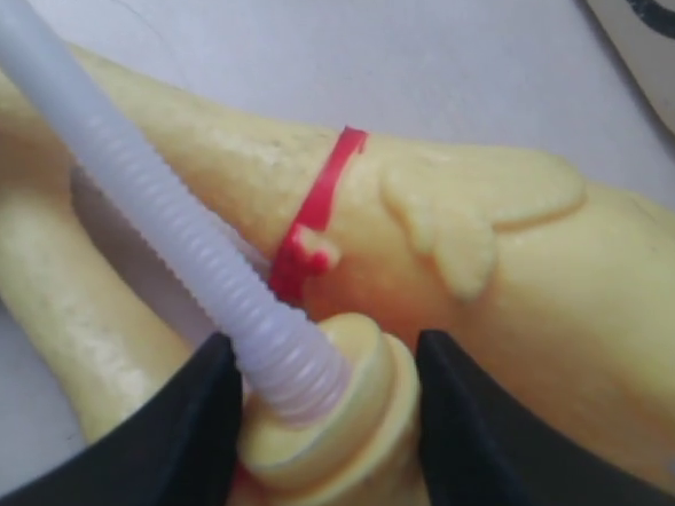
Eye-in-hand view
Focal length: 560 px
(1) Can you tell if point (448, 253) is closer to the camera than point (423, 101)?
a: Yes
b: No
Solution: a
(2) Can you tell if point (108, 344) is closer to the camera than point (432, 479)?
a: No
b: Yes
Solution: a
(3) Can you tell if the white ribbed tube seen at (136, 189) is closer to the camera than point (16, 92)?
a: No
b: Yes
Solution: b
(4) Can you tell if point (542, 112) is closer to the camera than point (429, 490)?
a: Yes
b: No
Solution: b
